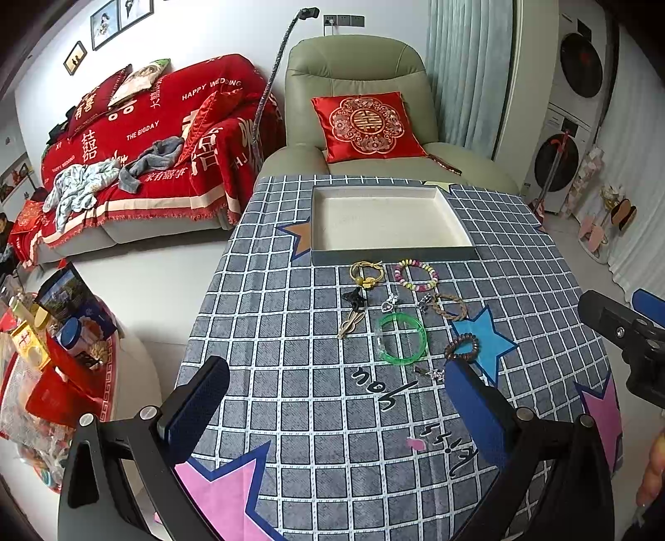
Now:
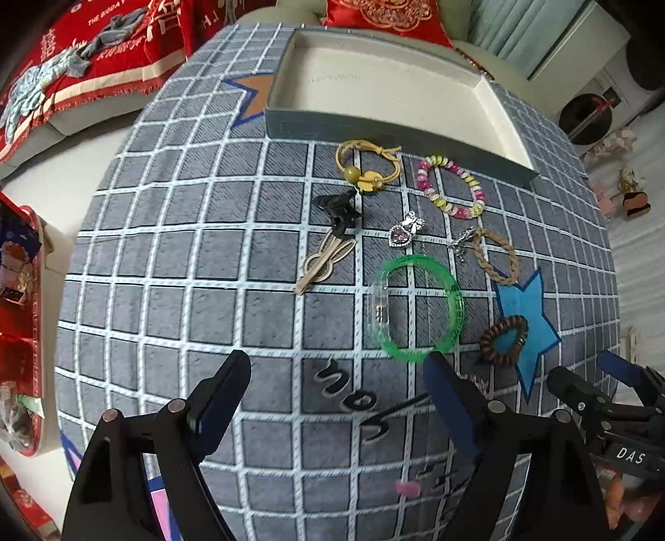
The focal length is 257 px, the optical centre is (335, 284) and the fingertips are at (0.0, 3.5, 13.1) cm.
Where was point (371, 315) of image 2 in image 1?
[376, 345]
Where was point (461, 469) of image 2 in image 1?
[455, 432]
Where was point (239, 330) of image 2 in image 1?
[311, 358]
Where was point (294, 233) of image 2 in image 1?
[334, 312]
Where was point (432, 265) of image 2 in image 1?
[407, 318]
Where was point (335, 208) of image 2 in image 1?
[352, 298]
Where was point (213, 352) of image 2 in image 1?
[297, 369]
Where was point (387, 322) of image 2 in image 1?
[384, 348]
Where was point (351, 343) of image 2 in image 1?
[368, 359]
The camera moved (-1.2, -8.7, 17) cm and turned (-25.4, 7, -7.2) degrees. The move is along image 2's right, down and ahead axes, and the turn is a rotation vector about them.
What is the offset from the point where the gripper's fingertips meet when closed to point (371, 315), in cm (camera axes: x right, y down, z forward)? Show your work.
In image 1: (376, 345)
Lens distortion: small
Without the rotation = (376, 345) rotated by (25.4, -7, 7.2) degrees = (343, 232)
Parallax in y = 232 − 315 = -83 px
Pixels from centre = 232 − 284 = -52 px
Depth = (focal length × move down − pixels from centre × move ahead) / parallax = (257 × (-8.7) − (-52) × 17) / (-83) = (-2235.9 − (-884)) / (-83) = -1351.9 / (-83) = 16.3 cm
Right of the camera = (x − centre x) × depth / focal length = (371 − 335) × 16.3 / 257 = 2.3 cm
Down from the camera = (y − centre y) × depth / focal length = (315 − 284) × 16.3 / 257 = 2.0 cm
Offset = (right, down, depth) − fingertips = (2.3, 2.0, 16.3) − (0.0, 3.5, 13.1) = (2.3, -1.5, 3.2) cm
Would the fingertips close on that exact spot? no
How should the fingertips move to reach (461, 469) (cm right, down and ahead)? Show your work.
In image 1: (455, 432)
Lens distortion: too large to triangulate
Estimated depth ≈ 15.3 cm
Right of the camera ≈ 10.5 cm
Down from the camera ≈ 15.4 cm
Offset = (right, down, depth) − fingertips = (10.5, 15.4, 15.3) − (0.0, 3.5, 13.1) = (10.5, 11.9, 2.2) cm
Would the fingertips close on that exact spot? no
